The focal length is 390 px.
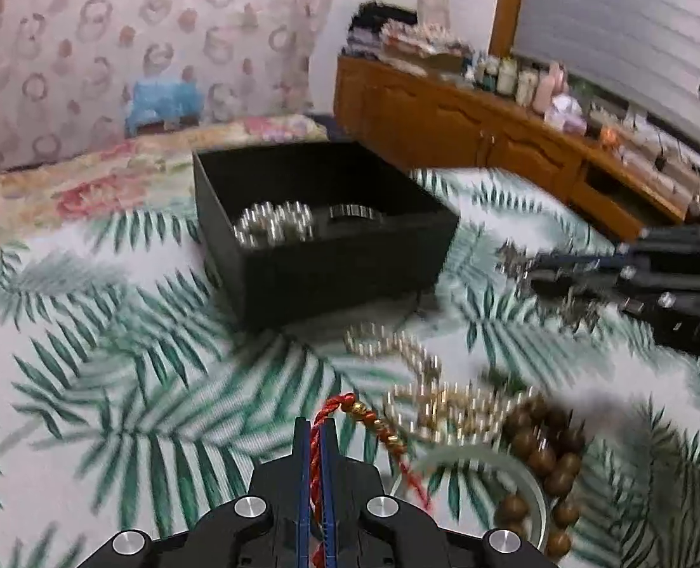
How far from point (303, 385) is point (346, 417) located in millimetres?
26

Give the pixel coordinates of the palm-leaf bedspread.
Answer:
(62, 384)

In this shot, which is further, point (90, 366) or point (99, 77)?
point (99, 77)

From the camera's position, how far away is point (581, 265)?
161 mm

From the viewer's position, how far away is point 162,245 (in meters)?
0.248

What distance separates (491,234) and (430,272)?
0.125 metres

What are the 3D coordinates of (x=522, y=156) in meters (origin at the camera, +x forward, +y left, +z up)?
(1.261, -0.622, 0.472)

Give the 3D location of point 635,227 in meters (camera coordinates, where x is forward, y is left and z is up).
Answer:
(0.949, -0.869, 0.202)

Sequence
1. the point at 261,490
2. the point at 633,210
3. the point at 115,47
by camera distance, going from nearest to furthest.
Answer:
the point at 261,490
the point at 633,210
the point at 115,47

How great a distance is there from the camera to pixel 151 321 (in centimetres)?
19.5

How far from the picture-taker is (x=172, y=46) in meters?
1.534

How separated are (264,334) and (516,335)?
0.155 meters

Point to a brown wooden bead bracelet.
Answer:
[538, 441]

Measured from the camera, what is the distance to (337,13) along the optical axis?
5.999 feet

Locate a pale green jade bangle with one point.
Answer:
[532, 479]

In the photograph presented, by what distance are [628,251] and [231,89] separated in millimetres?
2069

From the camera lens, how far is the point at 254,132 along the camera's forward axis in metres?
1.284

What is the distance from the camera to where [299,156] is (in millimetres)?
281

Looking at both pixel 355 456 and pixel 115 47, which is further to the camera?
pixel 115 47

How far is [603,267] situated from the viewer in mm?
153
